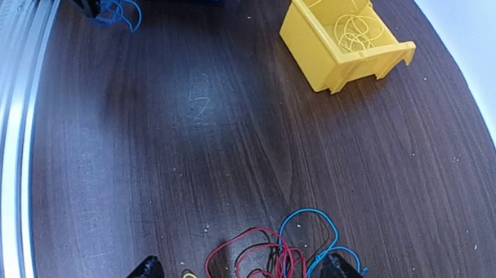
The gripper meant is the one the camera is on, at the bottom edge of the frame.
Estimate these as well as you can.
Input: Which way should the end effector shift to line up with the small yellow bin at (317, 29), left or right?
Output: right
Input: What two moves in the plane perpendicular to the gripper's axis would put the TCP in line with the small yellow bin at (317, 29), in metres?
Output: right 0.081 metres, then up 0.068 metres
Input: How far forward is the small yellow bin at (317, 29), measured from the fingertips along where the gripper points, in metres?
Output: 0.228 metres
